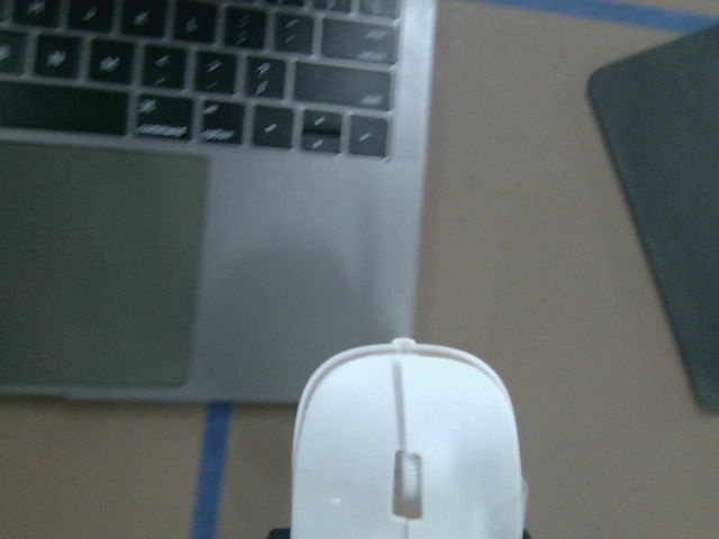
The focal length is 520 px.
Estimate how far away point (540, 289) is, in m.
0.230
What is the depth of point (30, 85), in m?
0.197
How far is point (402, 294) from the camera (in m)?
0.214
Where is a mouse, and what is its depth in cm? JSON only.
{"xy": [406, 442], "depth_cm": 13.8}
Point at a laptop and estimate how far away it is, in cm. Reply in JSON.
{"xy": [214, 160], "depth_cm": 20.5}
